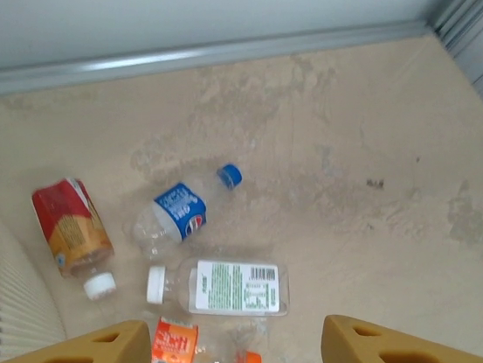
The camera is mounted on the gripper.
**Question:** Say which is more distant from the camera: the orange-red label at (175, 341) or the white-and-green label at (229, 286).
A) the white-and-green label
B) the orange-red label
**Answer:** A

**Question:** What's the white-and-green label at (229, 286)'s width?
A) 30 millimeters
B) 18 millimeters
C) 51 millimeters
D) 87 millimeters
**Answer:** C

**Question:** What size is the white-and-green label at (229, 286) along its longest edge?
A) 36 millimeters
B) 93 millimeters
C) 58 millimeters
**Answer:** B

